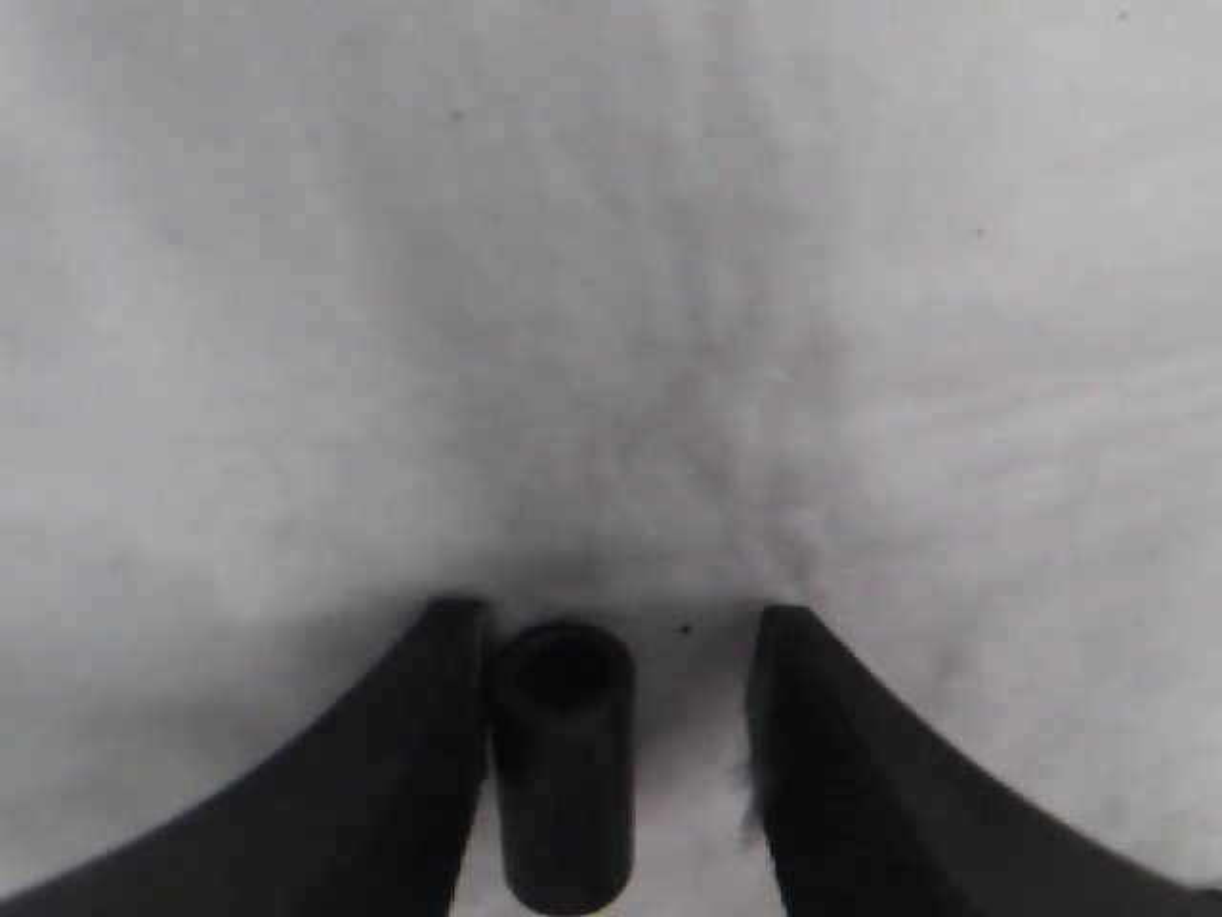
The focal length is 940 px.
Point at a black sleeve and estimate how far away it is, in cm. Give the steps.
Position in the image: (566, 763)
Opposite edges: (493, 768), (634, 768)
Size in pixels = 634 − 493 = 141 px
Real size ≈ 1.7 cm
Distance = focal length × real size ÷ size in pixels = 940 × 1.7 ÷ 141 = 11.3 cm
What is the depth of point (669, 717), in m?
0.132
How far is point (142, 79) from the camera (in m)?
0.087
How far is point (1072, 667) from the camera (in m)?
0.142
